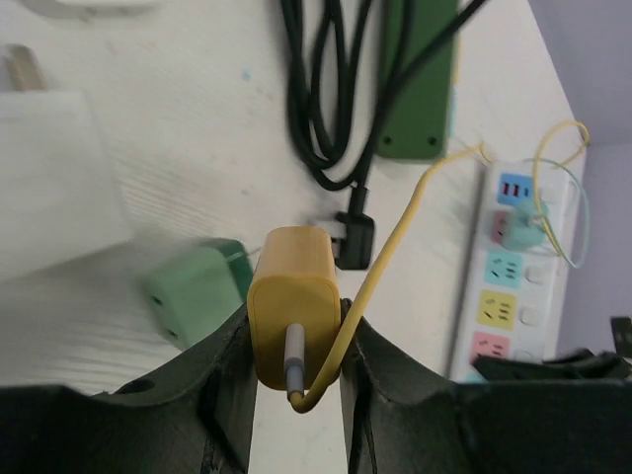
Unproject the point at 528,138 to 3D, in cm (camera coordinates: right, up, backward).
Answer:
(28.8, 14.1, -53.2)

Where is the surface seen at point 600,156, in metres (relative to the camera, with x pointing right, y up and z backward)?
(0.596, 0.179, -0.815)

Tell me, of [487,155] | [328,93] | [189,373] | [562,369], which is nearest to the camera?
[189,373]

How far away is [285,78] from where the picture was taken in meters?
0.231

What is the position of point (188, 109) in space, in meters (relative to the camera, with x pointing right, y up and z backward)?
(-0.066, 0.065, -0.189)

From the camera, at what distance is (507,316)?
381mm

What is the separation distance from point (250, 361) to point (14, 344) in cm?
10.0

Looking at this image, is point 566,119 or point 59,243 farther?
point 566,119

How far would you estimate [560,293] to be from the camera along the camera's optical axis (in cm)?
71.3

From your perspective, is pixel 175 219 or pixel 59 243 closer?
pixel 59 243

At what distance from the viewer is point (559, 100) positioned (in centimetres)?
63.0

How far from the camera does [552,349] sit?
0.699 meters

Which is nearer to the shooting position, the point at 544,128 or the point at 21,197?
the point at 21,197

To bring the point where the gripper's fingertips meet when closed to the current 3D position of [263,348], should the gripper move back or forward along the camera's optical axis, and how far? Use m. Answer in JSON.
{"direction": "back", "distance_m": 0.034}

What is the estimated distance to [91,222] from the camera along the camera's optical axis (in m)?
0.137

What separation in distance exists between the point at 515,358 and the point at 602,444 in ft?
1.285

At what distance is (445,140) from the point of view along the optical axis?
0.886ft

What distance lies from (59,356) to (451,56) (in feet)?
0.927

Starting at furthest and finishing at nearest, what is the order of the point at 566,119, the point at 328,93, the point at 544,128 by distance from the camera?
the point at 566,119 → the point at 544,128 → the point at 328,93

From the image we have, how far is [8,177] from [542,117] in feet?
2.118

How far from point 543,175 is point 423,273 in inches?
6.64

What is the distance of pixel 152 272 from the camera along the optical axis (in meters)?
0.182

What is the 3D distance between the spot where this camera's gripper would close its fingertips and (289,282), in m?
0.042

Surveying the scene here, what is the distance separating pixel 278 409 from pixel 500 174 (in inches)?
12.97

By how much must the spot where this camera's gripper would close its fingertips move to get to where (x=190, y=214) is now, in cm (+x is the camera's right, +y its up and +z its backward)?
(-5.8, 3.7, -4.5)

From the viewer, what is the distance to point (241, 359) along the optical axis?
0.352 feet

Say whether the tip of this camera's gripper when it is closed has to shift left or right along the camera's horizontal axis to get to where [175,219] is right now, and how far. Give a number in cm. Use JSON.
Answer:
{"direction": "left", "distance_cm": 6.4}
